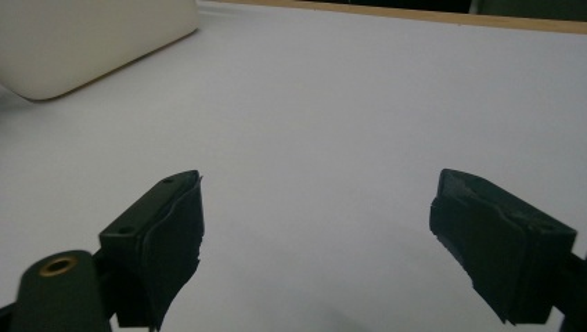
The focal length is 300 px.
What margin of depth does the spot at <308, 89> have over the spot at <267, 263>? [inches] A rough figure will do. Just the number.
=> 5
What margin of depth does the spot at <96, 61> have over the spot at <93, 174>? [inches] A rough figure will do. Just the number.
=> 4
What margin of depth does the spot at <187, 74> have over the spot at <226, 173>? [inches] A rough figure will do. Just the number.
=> 5
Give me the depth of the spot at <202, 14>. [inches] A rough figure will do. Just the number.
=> 19
